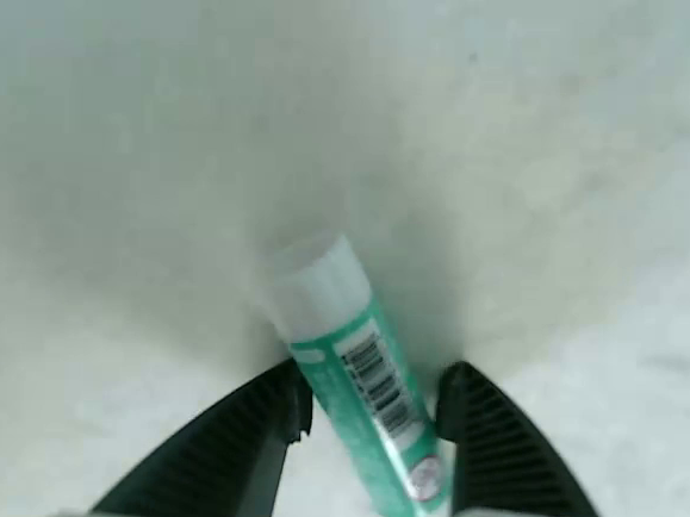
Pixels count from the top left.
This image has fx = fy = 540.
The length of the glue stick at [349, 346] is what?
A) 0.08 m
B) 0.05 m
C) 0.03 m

A

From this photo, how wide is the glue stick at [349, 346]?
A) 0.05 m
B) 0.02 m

B

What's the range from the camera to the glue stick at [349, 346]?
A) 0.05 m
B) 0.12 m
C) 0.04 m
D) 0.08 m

B

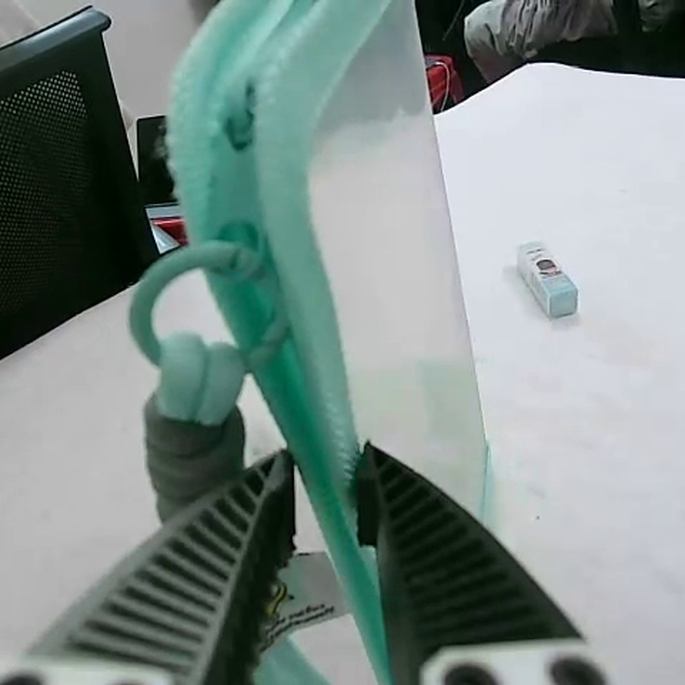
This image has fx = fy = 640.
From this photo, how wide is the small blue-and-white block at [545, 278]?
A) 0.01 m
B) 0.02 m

B

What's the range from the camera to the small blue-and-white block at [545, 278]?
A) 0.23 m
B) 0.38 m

B

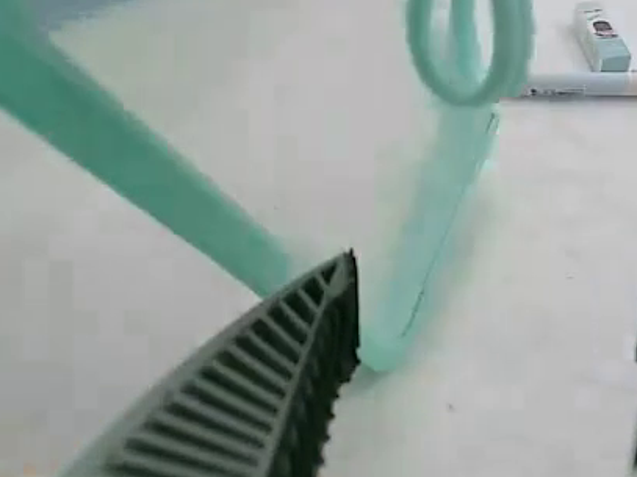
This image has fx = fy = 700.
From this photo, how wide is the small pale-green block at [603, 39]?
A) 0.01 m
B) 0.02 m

B

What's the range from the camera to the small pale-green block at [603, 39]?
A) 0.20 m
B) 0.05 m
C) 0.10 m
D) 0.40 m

D

